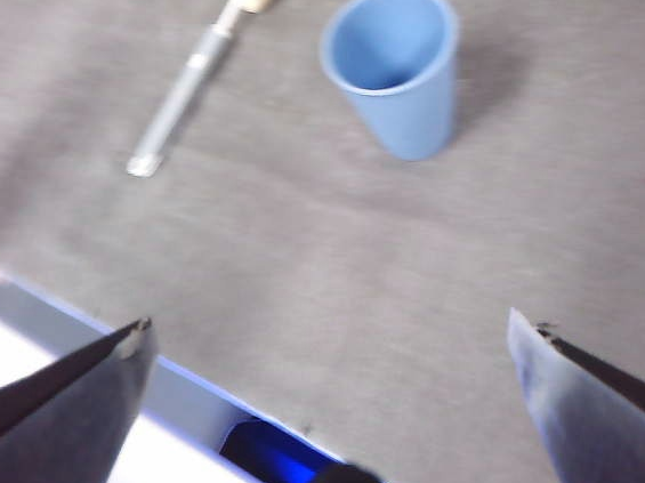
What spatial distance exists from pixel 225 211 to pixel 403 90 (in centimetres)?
20.0

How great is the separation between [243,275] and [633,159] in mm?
294

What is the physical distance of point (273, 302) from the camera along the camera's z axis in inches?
15.55

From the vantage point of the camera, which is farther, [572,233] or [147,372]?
[572,233]

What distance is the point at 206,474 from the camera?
36.5cm

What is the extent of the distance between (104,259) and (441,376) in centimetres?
30.4

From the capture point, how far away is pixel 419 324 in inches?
13.94

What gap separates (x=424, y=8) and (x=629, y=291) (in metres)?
0.221

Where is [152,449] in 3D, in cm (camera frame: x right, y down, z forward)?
(-12.5, 15.3, 38.6)

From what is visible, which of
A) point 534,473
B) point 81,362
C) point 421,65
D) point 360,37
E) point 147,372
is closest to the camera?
point 81,362

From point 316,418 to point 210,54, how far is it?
0.343 metres

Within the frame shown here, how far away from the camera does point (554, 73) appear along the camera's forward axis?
0.385m

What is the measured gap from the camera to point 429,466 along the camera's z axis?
323mm

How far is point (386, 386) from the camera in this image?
0.347 m

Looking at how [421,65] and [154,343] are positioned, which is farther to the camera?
[421,65]

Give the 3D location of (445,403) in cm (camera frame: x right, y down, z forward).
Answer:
(7.9, 10.4, 33.2)

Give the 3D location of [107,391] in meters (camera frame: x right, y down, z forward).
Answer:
(-0.044, 0.030, 0.107)

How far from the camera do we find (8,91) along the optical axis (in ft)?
1.905

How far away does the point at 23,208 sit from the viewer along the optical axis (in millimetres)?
511

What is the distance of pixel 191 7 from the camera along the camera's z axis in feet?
1.764

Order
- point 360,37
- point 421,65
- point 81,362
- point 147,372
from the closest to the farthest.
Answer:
1. point 81,362
2. point 147,372
3. point 360,37
4. point 421,65

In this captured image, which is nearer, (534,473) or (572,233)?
(534,473)

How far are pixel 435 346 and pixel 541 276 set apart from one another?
0.084 metres
